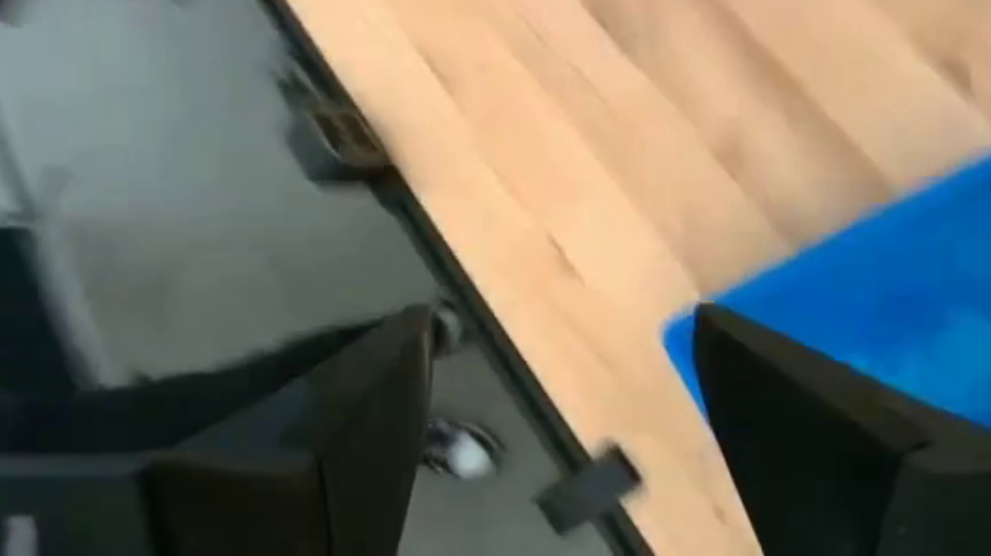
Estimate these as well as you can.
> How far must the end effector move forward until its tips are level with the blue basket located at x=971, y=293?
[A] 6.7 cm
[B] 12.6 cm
[B]
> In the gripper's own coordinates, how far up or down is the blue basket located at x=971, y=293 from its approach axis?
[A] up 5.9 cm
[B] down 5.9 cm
[B]
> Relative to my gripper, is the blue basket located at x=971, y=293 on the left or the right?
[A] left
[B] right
[B]
